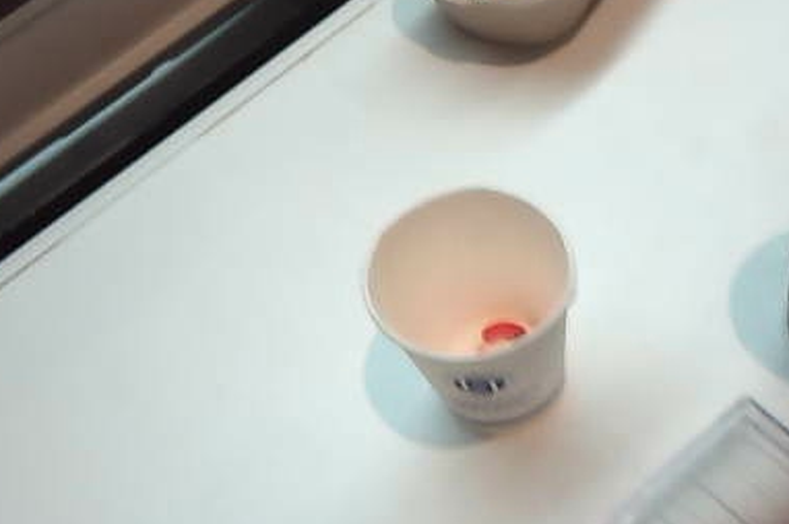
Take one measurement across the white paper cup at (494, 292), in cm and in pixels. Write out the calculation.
Actual size ≈ 6.8 cm
Opposite edges: (412, 362), (560, 236)
Size in the image = sqrt((560 - 412)^2 + (362 - 236)^2) = 194 px
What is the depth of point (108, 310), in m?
0.459
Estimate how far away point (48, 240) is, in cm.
49.5
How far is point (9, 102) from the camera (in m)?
0.542
